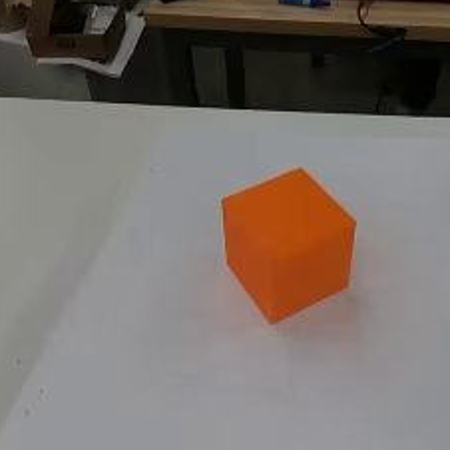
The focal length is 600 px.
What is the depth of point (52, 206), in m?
0.648
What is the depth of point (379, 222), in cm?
36.2
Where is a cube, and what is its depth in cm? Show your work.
Pixel: (287, 241)
Edge pixels: (262, 183), (320, 299)
Size in pixels = sqrt((320 - 262)**2 + (299 - 183)**2) = 130 px
Real size ~ 6.8 cm
Depth = focal length * real size / size in pixels = 600 * 6.8 / 130 = 31.4 cm
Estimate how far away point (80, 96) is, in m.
1.680
